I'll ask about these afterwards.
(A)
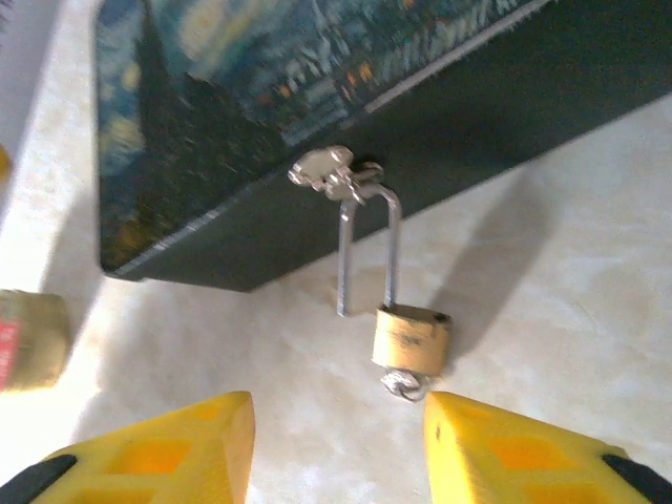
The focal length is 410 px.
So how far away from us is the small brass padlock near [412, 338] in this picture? 169 mm
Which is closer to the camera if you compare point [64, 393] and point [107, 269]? point [107, 269]
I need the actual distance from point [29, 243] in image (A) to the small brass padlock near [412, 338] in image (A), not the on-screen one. 455 mm
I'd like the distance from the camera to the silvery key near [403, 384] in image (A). 184 mm
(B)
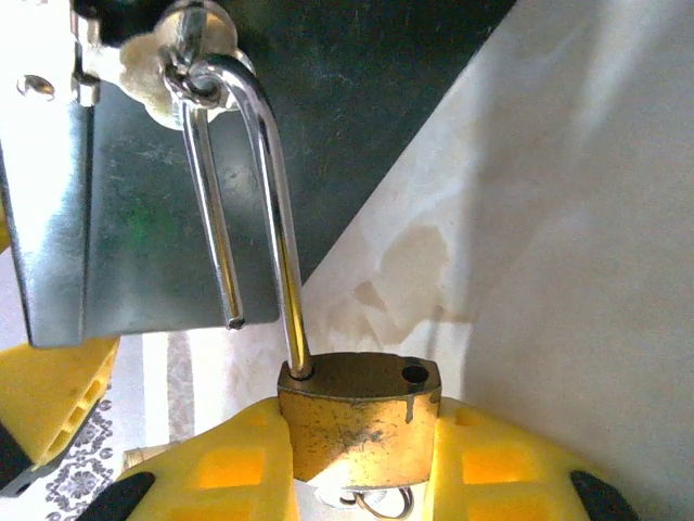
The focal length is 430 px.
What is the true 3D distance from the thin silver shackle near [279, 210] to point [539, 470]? 60 mm
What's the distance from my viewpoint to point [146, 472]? 64 mm
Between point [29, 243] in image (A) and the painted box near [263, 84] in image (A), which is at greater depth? point [29, 243] in image (A)
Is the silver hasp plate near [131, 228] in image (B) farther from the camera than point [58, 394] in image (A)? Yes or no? no
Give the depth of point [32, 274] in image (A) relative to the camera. 423 mm
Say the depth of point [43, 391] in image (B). 187 mm
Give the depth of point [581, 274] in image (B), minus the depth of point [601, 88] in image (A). -64 mm
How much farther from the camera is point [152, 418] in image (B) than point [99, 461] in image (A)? 414 mm
